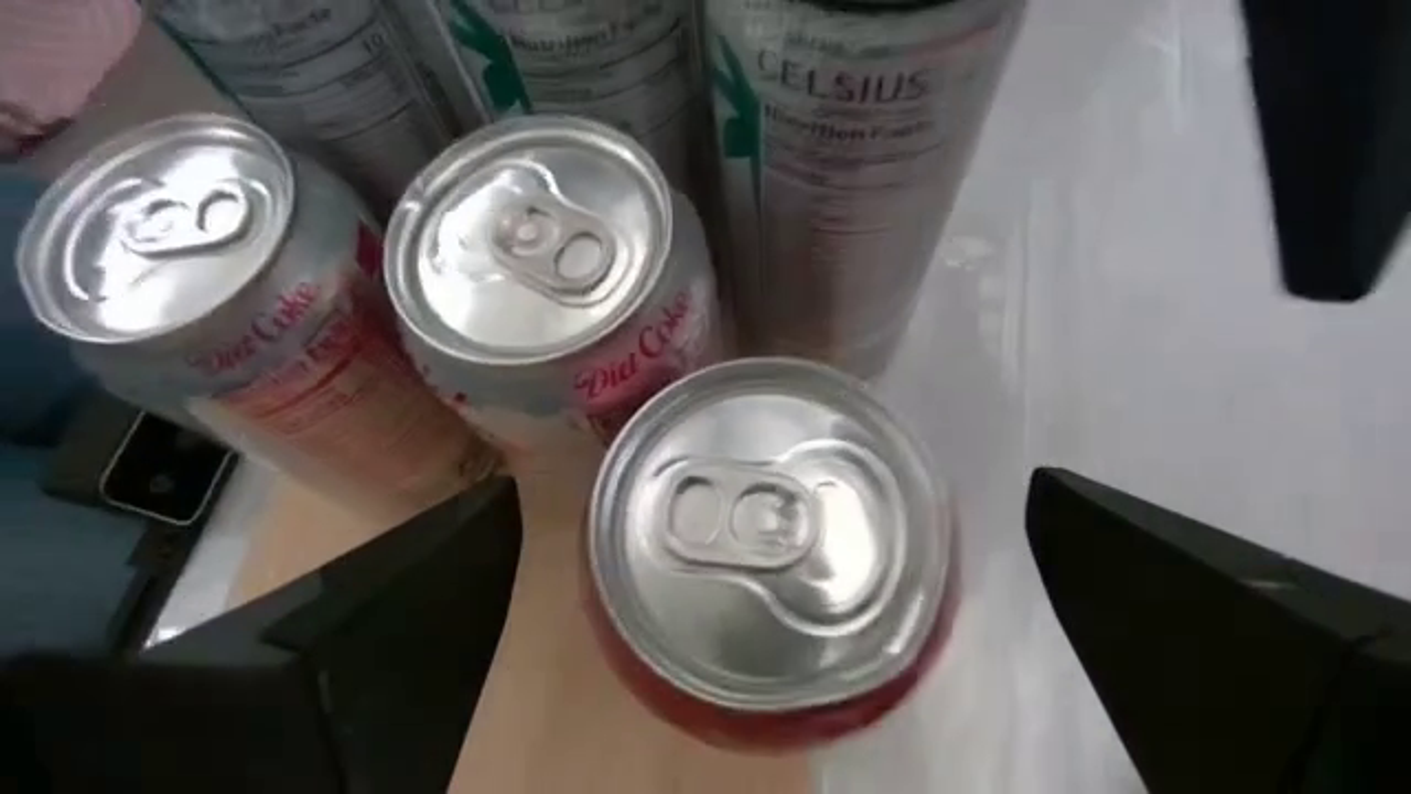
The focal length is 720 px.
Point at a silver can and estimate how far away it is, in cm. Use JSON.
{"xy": [199, 256], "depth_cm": 13.5}
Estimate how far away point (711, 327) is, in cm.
14.8
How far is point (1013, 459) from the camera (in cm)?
27.7
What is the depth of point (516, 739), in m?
0.212
